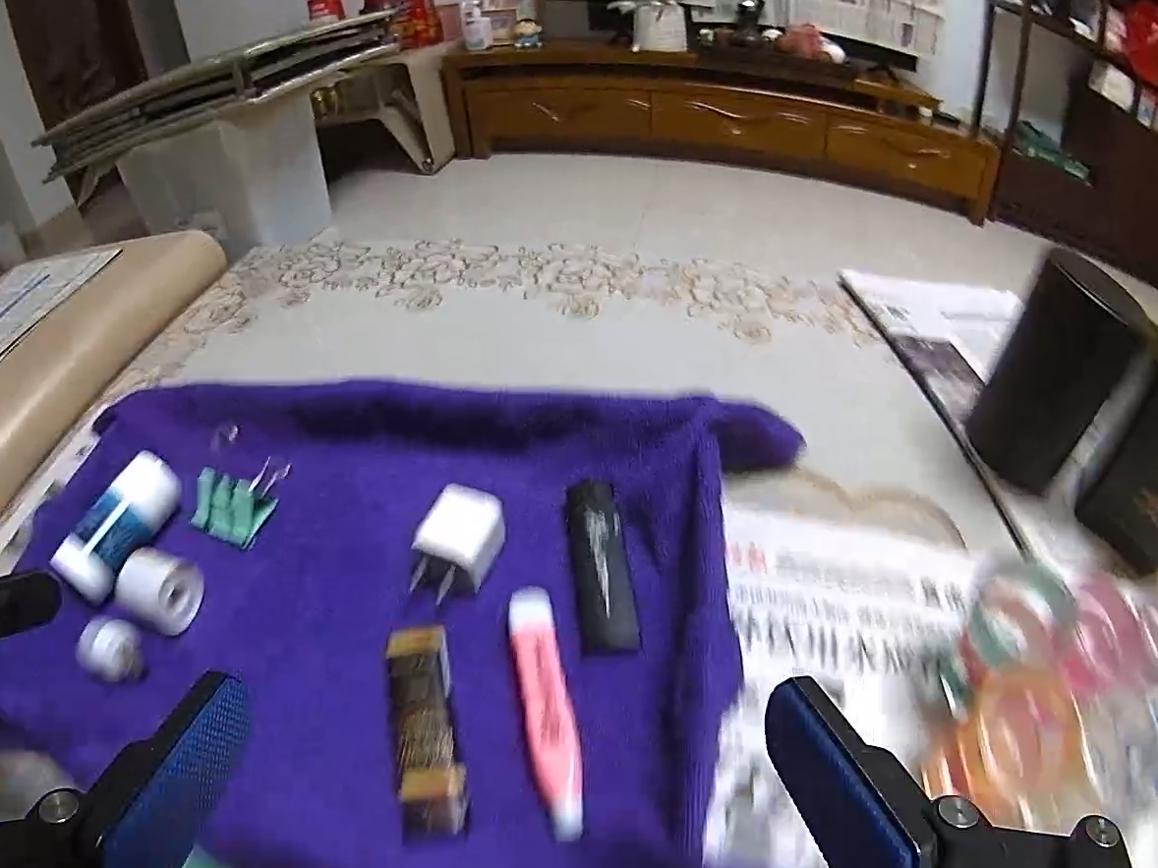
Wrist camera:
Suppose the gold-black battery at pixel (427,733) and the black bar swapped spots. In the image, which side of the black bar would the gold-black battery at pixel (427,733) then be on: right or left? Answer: right
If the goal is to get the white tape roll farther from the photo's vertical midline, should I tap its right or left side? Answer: right
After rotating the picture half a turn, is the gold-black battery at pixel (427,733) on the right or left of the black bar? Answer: right
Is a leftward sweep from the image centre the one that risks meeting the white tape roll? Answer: yes
